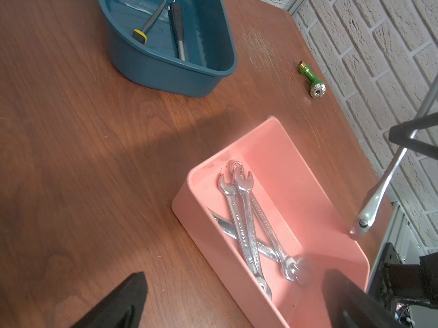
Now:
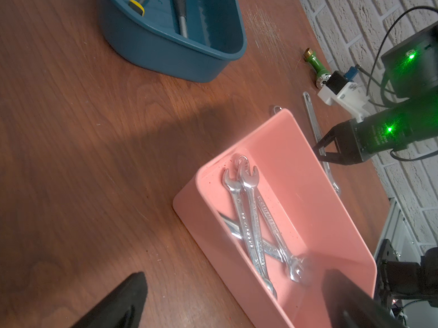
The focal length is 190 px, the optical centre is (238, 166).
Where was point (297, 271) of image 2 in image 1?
[292, 271]
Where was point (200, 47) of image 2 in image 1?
[194, 67]
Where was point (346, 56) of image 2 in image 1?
[339, 66]
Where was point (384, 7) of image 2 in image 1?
[372, 19]
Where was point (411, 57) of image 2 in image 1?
moved
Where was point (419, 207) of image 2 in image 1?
[423, 210]
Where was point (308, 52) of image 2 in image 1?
[301, 65]
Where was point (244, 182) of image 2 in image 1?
[239, 186]
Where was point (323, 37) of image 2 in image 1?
[316, 49]
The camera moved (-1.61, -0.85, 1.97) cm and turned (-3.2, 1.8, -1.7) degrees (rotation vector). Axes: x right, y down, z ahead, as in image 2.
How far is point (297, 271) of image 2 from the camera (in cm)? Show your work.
In image 1: (292, 271)
Lens distortion: small, but non-square pixels can throw off triangulation
Depth by eye: about 26.8 cm
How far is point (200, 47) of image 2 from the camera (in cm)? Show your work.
In image 1: (194, 67)
Lens distortion: small, but non-square pixels can throw off triangulation
Depth by eye: about 19.5 cm
